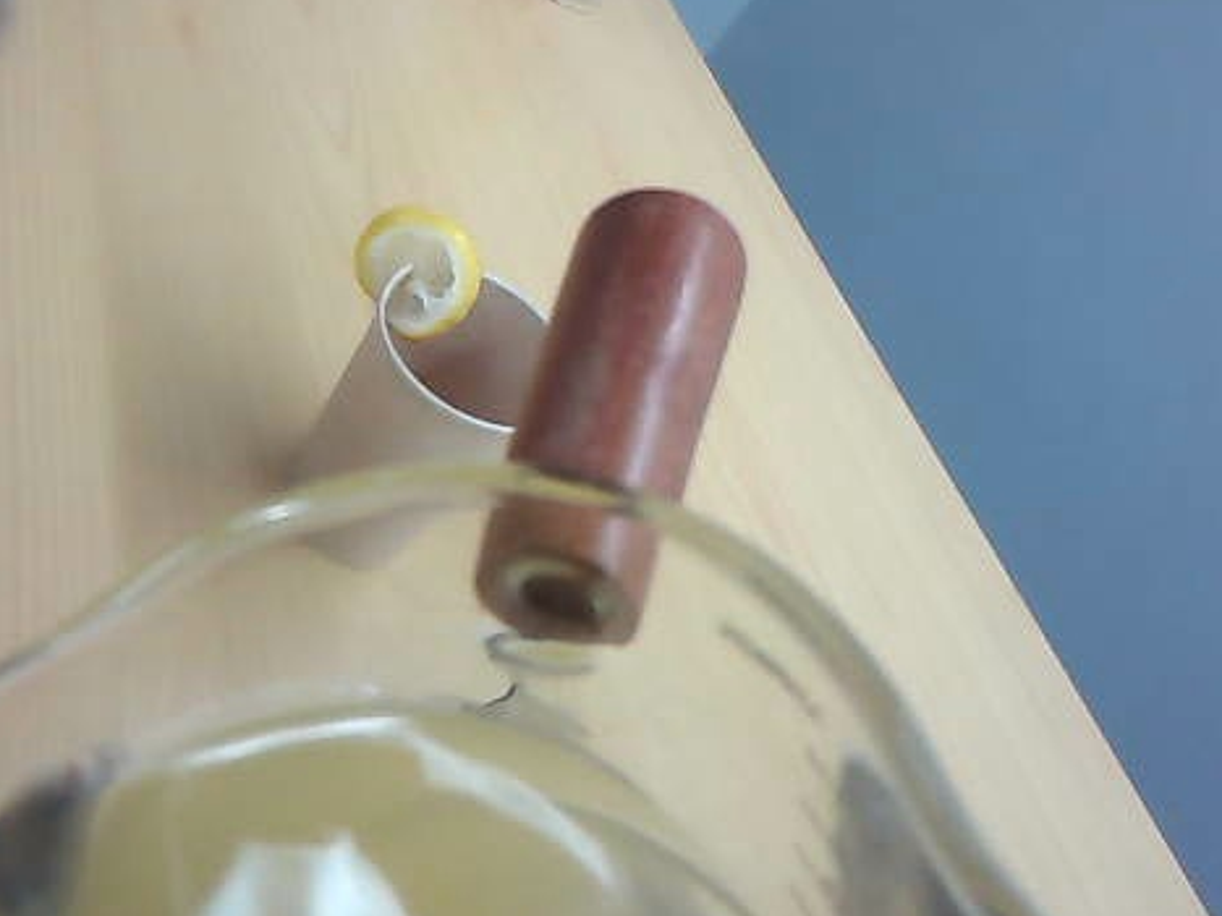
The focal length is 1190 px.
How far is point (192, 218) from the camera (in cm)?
49.0
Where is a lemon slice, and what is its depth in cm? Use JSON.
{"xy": [425, 242], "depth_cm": 39.3}
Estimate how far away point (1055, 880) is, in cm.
53.5
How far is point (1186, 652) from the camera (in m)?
1.666
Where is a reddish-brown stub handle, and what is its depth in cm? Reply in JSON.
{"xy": [650, 291], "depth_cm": 10.8}
